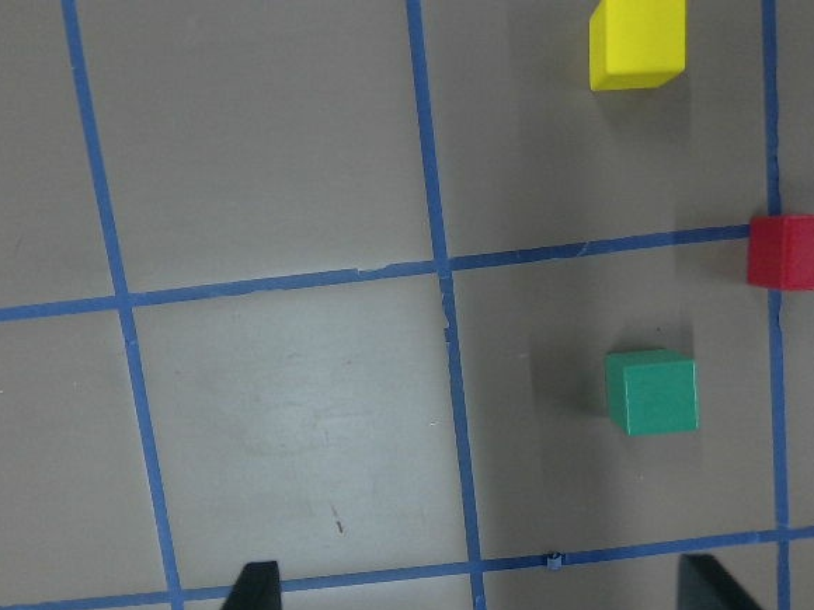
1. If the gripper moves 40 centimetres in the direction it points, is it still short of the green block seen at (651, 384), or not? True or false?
false
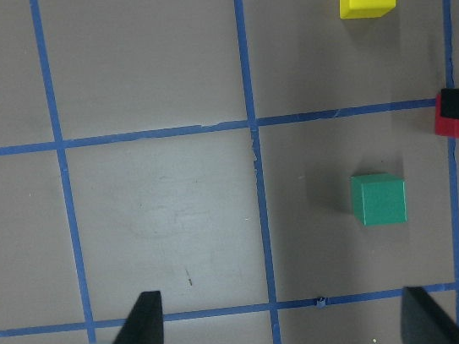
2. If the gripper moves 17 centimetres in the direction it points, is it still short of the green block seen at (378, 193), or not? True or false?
true
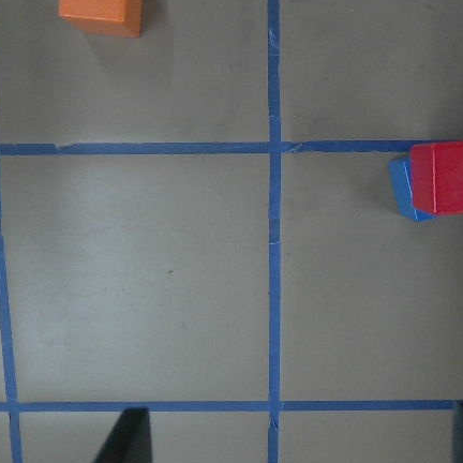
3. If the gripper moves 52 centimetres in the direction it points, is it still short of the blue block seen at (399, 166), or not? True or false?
false
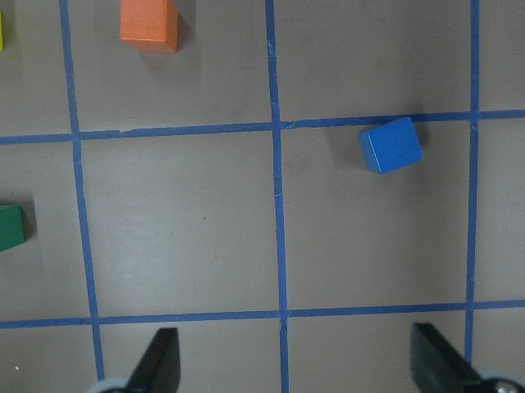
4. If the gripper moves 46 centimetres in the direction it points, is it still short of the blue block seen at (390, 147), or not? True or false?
false
